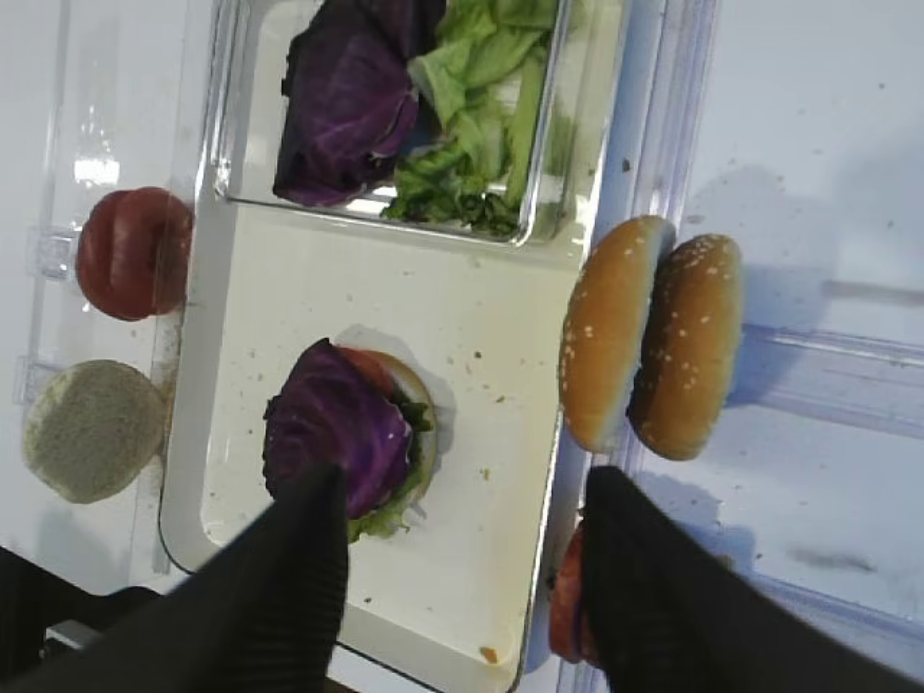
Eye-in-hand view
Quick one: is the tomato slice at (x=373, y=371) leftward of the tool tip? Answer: Yes.
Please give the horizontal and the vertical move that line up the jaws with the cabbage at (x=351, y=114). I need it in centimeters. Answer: 6 cm to the left and 4 cm up.
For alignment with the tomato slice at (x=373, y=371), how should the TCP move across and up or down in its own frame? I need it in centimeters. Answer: 5 cm to the left and 9 cm down.
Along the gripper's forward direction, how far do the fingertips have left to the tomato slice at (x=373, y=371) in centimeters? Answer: 24 cm.
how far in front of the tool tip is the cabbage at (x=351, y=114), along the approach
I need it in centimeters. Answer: 29 cm.
